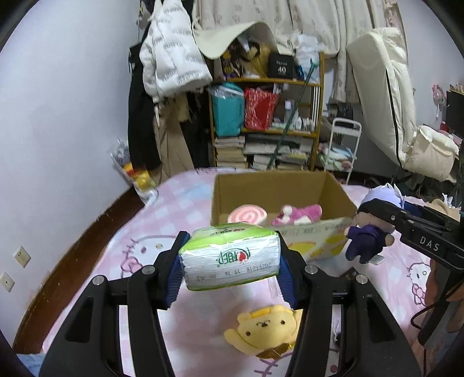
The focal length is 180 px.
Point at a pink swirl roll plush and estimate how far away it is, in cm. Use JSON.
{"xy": [246, 216], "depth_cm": 31.8}
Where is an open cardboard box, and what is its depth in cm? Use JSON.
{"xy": [336, 188], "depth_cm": 31.3}
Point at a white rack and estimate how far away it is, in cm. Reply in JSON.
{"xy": [345, 145], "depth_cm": 107.4}
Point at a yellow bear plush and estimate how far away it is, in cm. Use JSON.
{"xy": [264, 328], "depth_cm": 17.6}
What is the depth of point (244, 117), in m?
1.041
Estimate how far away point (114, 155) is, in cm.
91.3
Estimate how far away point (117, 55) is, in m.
0.758
